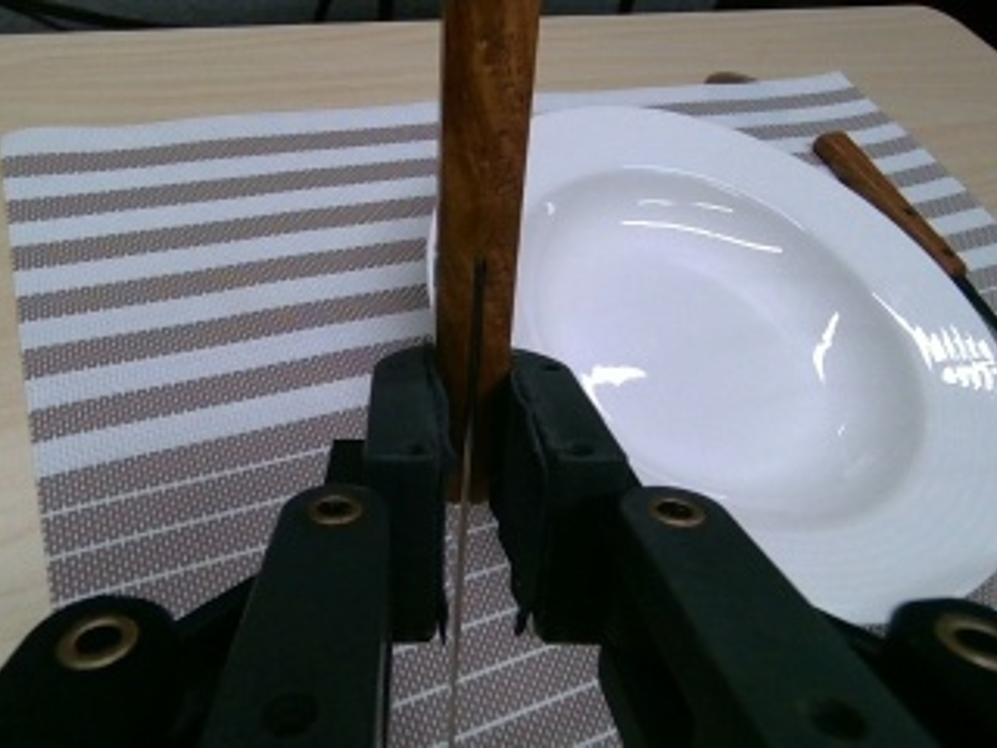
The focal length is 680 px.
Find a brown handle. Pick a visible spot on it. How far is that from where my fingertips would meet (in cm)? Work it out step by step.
Where the fingertips would meet: at (469, 419), depth ~ 11.4 cm
Brown handle: at (839, 151), depth ~ 34.2 cm
Ahead = object depth - fingertip depth = 34.2 - 11.4 = 22.8 cm
Right of the fingertips ~ 20.9 cm
Down from the fingertips ~ -12.1 cm
Total distance = sqrt(ahead**2 + right**2 + down**2) = sqrt(22.8**2 + 20.9**2 + (-12.1)**2) = 33.2 cm
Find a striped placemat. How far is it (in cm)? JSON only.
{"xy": [219, 235], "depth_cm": 25.2}
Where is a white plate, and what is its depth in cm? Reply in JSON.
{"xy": [777, 347], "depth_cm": 26.1}
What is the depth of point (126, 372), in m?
0.215
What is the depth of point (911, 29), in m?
0.458
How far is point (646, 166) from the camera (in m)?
0.274
